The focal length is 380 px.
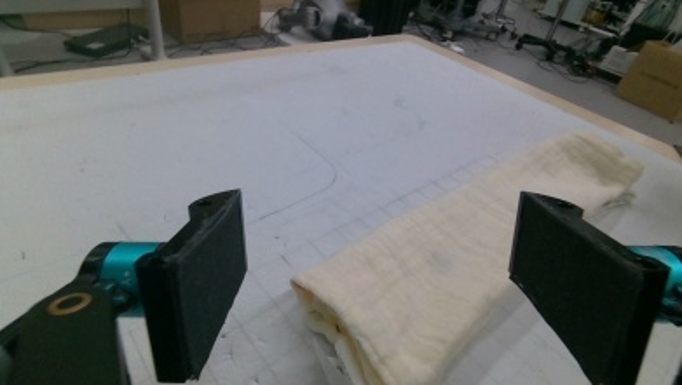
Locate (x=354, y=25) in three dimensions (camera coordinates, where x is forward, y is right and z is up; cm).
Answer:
(238.0, 8.8, 105.2)

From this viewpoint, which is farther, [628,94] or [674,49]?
[628,94]

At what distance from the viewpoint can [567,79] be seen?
2.903m

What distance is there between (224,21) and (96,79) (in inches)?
87.38

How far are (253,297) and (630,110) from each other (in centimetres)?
320.0

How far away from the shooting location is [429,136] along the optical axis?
348 mm

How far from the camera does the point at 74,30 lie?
2.066m

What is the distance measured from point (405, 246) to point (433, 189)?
9.0 centimetres

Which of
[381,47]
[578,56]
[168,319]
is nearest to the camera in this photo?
[168,319]

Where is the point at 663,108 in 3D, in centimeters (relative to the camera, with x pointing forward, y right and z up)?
(256.0, 220.2, 57.1)

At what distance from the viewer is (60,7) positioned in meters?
1.470

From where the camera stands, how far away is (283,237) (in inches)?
8.74

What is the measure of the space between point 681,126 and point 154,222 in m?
3.304

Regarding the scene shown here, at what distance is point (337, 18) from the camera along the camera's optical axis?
2420 mm

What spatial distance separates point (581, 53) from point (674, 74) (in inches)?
30.65

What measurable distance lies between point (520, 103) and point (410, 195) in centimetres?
26.1

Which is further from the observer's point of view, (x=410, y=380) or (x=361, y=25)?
(x=361, y=25)

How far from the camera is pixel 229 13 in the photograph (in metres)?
2.286

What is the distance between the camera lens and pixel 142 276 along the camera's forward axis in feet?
0.214

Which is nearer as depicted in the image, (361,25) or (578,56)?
(361,25)

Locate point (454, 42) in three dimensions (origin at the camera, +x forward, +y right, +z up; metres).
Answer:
(3.190, 0.956, 1.265)

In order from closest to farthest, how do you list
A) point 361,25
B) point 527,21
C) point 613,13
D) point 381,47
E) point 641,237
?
1. point 641,237
2. point 381,47
3. point 361,25
4. point 613,13
5. point 527,21

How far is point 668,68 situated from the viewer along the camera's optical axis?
248.5 cm
